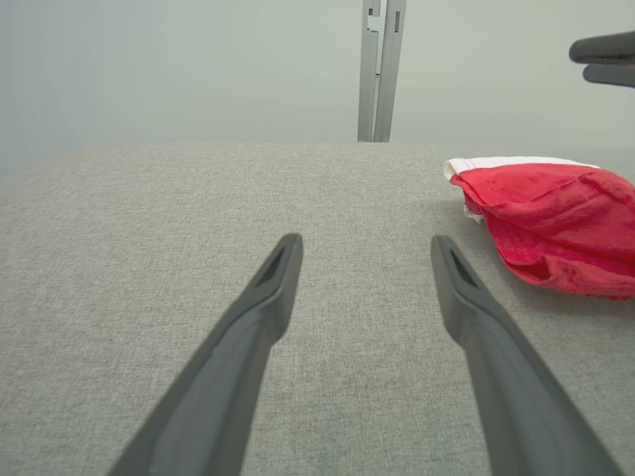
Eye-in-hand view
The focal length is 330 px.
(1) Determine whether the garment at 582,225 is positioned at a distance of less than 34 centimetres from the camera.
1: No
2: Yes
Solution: 2
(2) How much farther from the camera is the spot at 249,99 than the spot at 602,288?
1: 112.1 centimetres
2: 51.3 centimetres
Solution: 2
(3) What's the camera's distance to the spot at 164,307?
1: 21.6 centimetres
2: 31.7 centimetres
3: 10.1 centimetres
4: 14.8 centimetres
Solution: 1
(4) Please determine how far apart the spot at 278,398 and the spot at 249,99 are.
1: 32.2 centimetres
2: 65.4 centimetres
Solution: 2
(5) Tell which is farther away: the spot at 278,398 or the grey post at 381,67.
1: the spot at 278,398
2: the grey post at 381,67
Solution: 2
